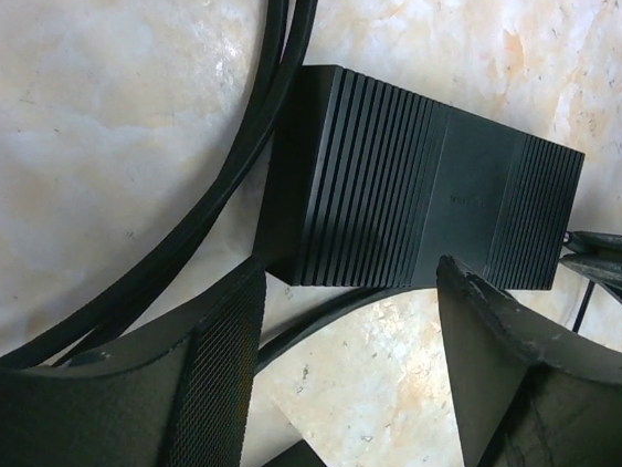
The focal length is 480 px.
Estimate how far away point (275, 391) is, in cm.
17.8
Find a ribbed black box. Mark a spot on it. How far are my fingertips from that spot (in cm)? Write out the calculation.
Where the fingertips would meet: pixel (352, 269), depth ≈ 14.9 cm
Ribbed black box: pixel (408, 184), depth ≈ 16.0 cm
Forward = object depth - fingertip depth = 16.0 - 14.9 = 1.1 cm
Right of the fingertips ≈ 1.9 cm
Down from the fingertips ≈ -2.7 cm
Straight-line distance = √(forward² + right² + down²) = √(1.1² + 1.9² + (-2.7)²) = 3.5 cm
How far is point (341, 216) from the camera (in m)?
0.147
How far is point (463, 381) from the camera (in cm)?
11.6
